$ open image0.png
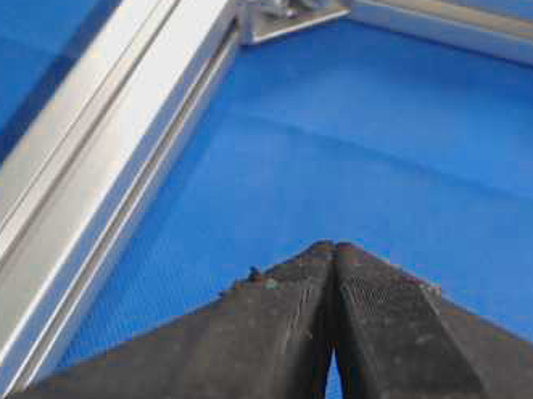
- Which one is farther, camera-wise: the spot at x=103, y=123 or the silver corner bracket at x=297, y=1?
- the silver corner bracket at x=297, y=1
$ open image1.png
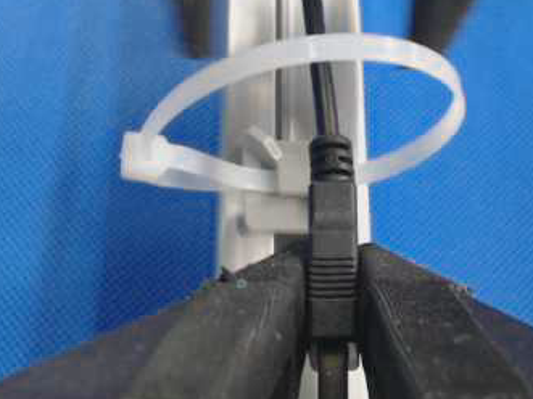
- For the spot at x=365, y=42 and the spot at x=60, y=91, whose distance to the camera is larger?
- the spot at x=60, y=91
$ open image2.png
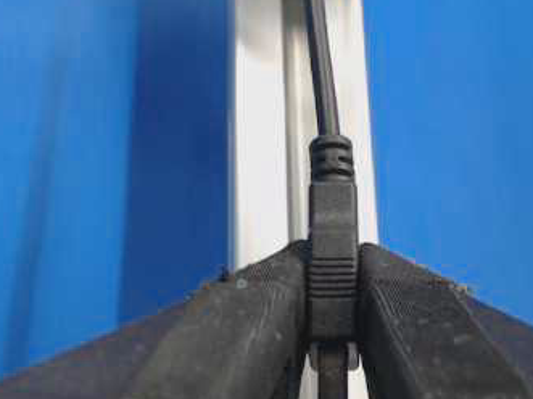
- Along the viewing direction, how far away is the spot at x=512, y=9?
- 27.6 cm
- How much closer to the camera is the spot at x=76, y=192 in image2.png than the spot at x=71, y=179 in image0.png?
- 4.1 cm
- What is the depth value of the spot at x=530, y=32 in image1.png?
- 26.2 cm
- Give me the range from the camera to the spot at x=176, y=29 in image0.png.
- 31.1 cm
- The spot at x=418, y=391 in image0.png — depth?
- 7.9 cm
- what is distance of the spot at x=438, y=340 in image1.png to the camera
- 9.5 cm
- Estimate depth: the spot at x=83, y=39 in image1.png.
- 24.3 cm
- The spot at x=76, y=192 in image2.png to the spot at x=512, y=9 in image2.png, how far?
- 12.8 cm
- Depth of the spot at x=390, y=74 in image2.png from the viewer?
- 26.0 cm
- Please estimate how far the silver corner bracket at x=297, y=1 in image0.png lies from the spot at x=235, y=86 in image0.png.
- 3.7 cm
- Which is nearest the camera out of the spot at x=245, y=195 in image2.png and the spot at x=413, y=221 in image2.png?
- the spot at x=245, y=195 in image2.png
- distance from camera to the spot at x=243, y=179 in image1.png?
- 19.1 cm
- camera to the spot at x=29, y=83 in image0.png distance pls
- 32.8 cm
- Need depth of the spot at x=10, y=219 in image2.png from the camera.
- 22.7 cm
